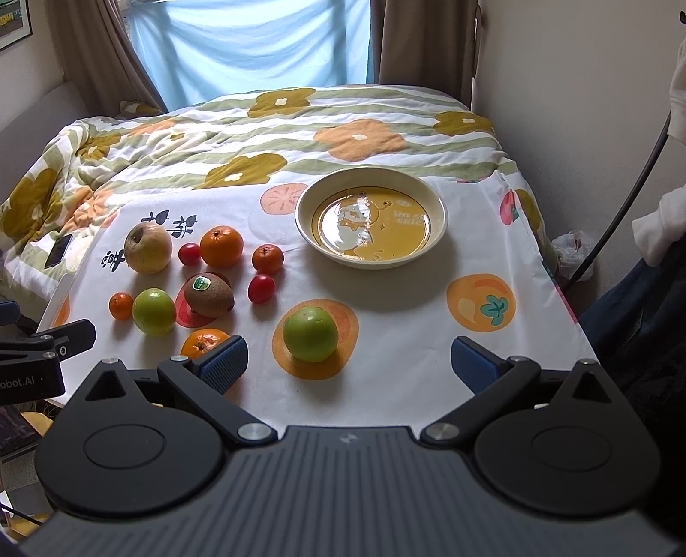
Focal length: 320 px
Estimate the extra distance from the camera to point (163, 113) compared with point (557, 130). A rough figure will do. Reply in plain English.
Compared with point (557, 130), point (163, 113) is farther from the lens by 658 mm.
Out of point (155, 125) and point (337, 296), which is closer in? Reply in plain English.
Between point (337, 296) and point (155, 125), the nearer to the camera turns out to be point (337, 296).
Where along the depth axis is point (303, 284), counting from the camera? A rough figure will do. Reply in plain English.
In this image, the depth of point (303, 284) is roughly 378 mm.
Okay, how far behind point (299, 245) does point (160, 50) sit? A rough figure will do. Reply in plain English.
The front-to-back separation from point (299, 245) back to point (160, 50) is 809 mm.
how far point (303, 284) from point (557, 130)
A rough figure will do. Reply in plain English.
The 3D distance between point (303, 284) and point (557, 130) comes to 972 mm.
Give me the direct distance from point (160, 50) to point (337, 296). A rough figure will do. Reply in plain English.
The direct distance between point (160, 50) and point (337, 296) works out to 1799 mm.
